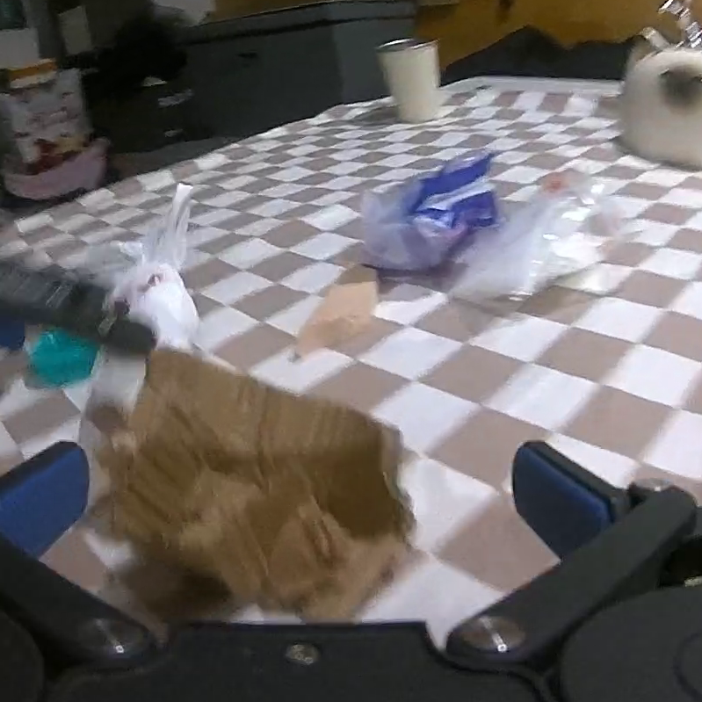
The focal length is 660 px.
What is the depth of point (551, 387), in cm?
27.4
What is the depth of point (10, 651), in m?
0.049
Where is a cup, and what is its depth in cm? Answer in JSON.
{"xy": [411, 62], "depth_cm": 78.9}
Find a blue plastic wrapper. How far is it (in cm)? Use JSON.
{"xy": [416, 225], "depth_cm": 37.1}
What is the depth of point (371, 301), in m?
0.372
